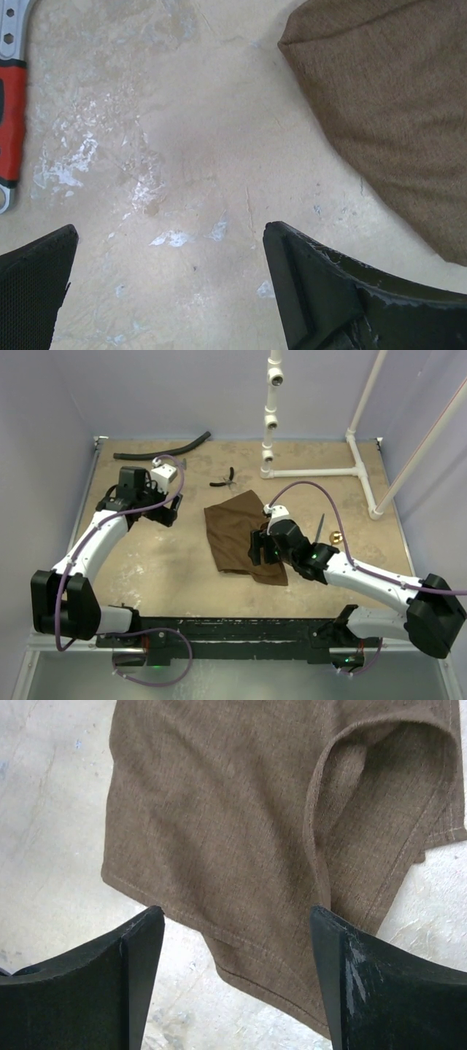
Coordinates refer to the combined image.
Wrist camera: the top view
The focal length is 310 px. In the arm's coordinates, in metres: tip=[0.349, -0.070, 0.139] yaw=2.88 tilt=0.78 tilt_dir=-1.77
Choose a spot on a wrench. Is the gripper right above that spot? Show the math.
Wrench: at (0, 124)
Going straight down, the gripper lands at: (191, 199)
Error right in the picture ≈ -0.158 m
Error up in the picture ≈ 0.063 m
Picture right, in the arm's axes = (cos(yaw), sin(yaw)) = (cos(2.88), sin(2.88)) = (-0.966, 0.259)
Picture up, in the arm's axes = (-sin(yaw), cos(yaw)) = (-0.259, -0.966)
Move = error right × picture right + error up × picture up = -0.158 × (-0.966, 0.259) + 0.063 × (-0.259, -0.966) = (0.136, -0.102) m
Target = tip + move = (0.349, -0.070) + (0.136, -0.102) = (0.485, -0.172) m
Distance to move = √(0.136² + (-0.102)²) = 0.170 m
Lined up (within 0.02 m)? 0.170 ≥ 0.02, so no
